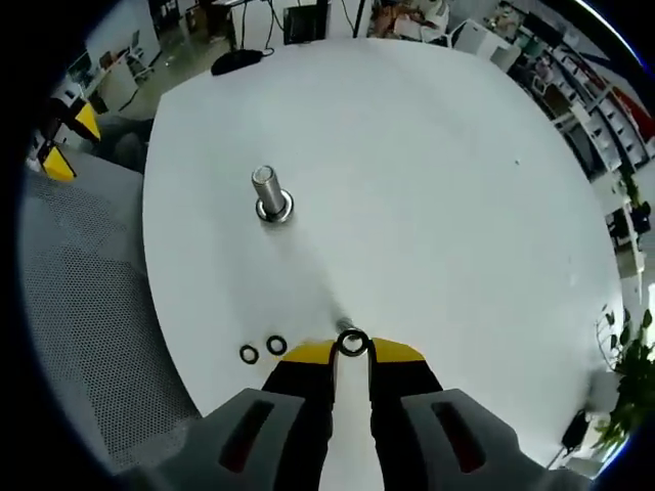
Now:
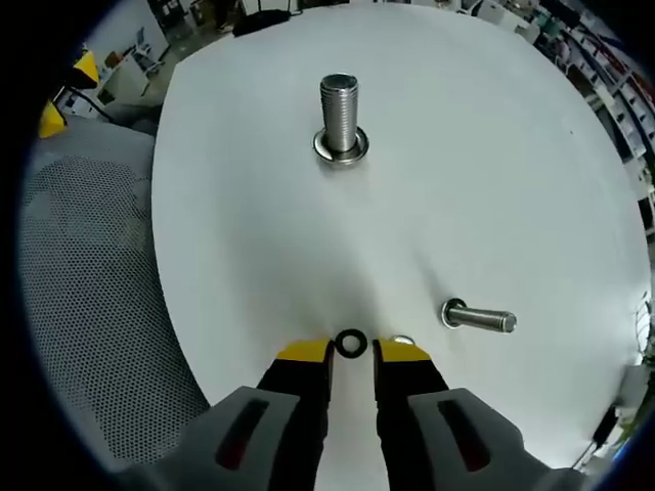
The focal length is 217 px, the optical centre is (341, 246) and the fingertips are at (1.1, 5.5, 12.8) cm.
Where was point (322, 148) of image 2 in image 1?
[261, 210]
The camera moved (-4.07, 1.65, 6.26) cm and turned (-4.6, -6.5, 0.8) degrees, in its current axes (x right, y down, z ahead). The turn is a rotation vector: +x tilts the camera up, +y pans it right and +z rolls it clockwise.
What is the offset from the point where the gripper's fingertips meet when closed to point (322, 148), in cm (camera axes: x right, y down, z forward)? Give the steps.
Match in image 1: (261, 210)
Lens distortion: too large to triangulate
Depth ≈ 13.4 cm
Right of the camera ≈ -1.3 cm
Down from the camera ≈ -6.5 cm
Offset = (right, down, depth) − fingertips = (-1.3, -6.5, 13.4) − (1.1, 5.5, 12.8) = (-2.4, -12.0, 0.6) cm
Between the fingers? no
